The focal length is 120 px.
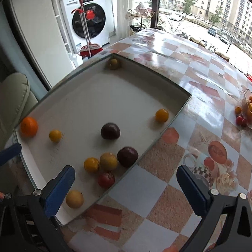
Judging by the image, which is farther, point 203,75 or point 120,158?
point 203,75

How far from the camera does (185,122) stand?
0.672 ft

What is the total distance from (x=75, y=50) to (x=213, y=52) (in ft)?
4.235

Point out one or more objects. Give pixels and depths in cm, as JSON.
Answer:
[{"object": "white tray", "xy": [81, 99], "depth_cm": 22.9}]

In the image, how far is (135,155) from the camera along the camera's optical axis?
0.514ft

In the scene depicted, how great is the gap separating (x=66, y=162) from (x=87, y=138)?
0.053m

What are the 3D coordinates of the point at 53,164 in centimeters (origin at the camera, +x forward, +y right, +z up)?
(16.8, -12.1, -6.2)

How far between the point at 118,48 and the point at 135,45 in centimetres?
6.0

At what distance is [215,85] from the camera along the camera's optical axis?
0.260 meters

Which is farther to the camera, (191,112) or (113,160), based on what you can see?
(191,112)

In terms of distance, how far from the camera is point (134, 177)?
0.163 meters

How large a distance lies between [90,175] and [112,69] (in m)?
0.237

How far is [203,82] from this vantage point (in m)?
0.260

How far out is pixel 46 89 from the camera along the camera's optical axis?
32.31 inches

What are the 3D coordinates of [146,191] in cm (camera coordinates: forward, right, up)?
(15.4, 2.9, -9.3)

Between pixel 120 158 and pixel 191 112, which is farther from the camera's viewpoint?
pixel 191 112

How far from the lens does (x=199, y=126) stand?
0.657 ft

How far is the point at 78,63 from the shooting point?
101.8cm
